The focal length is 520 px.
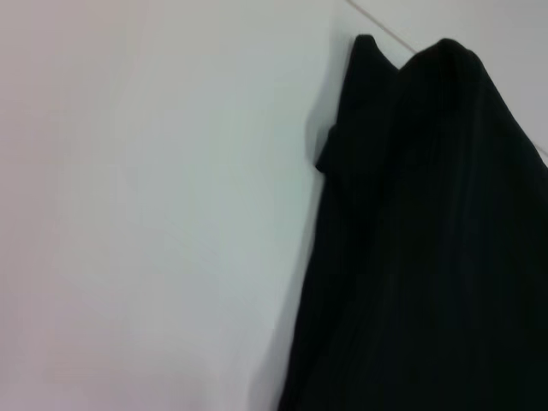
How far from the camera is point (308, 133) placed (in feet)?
0.968

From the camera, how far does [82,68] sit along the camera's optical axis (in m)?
0.225

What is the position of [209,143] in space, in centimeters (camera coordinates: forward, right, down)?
(25.1, -2.8, -3.1)

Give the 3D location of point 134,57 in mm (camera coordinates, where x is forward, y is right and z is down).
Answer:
(242, -62, -69)

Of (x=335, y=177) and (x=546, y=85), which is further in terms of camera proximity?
(x=546, y=85)

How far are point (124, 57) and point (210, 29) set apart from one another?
0.056 meters

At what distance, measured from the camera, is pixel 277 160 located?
0.898ft

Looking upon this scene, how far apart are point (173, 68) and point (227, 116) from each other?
0.112 feet

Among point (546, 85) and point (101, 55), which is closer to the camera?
point (101, 55)

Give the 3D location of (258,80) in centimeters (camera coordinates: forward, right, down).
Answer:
(28.3, -0.6, -6.9)

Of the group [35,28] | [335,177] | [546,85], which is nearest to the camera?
[35,28]

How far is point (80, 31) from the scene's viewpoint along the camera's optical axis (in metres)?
0.230

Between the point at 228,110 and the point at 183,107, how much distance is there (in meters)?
0.025

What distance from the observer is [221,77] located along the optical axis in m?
0.268

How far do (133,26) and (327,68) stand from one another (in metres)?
0.125

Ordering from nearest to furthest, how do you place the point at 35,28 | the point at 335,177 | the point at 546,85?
1. the point at 35,28
2. the point at 335,177
3. the point at 546,85

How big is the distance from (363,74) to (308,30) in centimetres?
4.4

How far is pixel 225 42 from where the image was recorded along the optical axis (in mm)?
278

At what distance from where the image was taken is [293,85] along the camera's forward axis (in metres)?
0.298

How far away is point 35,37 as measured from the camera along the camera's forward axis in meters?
0.220

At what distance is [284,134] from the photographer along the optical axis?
0.282 meters

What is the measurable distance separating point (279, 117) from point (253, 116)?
1.8cm
